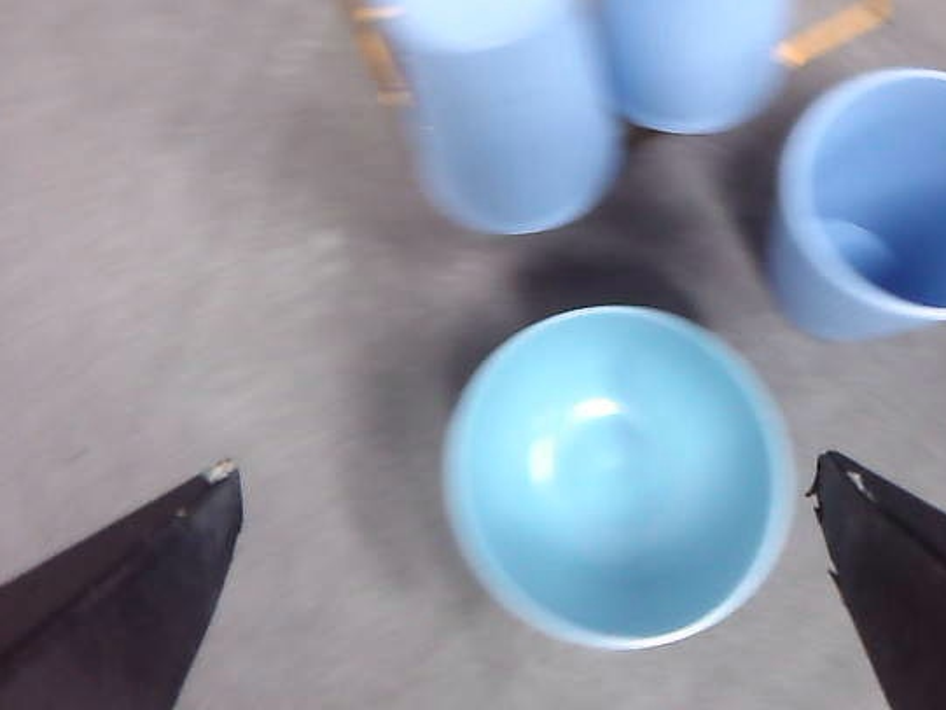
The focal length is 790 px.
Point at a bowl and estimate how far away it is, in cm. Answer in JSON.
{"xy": [618, 474], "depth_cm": 30.8}
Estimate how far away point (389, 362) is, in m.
0.325
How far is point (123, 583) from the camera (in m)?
0.092
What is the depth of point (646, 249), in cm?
35.4
